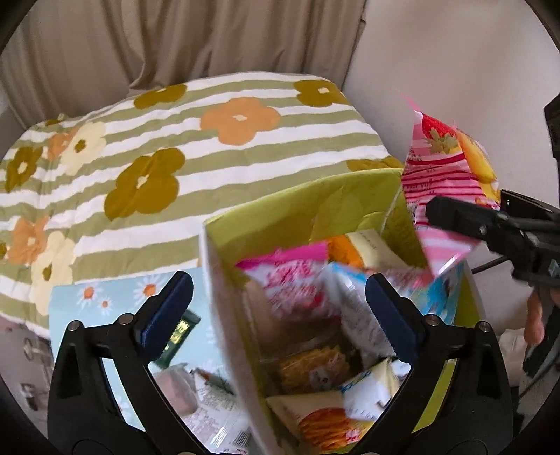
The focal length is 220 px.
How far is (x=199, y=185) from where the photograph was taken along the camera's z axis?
57.3 centimetres

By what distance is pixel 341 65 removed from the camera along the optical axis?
0.979 meters

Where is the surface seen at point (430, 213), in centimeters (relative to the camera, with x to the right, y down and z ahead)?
(8.8, -0.1, 10.4)

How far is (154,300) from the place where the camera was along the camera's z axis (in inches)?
2.99

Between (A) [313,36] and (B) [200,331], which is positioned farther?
(A) [313,36]

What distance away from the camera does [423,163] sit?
11.0 cm

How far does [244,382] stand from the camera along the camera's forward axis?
5.08 inches

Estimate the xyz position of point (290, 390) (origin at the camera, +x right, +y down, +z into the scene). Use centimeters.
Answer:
(1.1, 19.5, 18.0)

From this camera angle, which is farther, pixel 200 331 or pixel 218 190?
pixel 218 190

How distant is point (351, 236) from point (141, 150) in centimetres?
72.4

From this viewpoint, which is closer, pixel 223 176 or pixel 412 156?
pixel 412 156

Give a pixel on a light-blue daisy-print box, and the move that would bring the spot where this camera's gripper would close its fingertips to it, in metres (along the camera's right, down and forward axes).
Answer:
[105,294], offset (-0.276, 0.092, 0.109)

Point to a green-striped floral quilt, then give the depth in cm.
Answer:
(210, 140), 66.3 cm

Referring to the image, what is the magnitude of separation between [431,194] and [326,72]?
49.32 inches

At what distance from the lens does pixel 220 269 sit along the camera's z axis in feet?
0.612

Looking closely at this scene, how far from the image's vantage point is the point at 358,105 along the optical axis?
1032 mm

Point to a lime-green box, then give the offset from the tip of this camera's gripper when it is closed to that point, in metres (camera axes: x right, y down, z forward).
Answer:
(315, 203), offset (0.039, -0.047, 0.104)

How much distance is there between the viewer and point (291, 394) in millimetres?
161

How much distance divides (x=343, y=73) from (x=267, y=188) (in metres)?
0.943

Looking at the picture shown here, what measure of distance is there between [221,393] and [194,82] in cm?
108.8
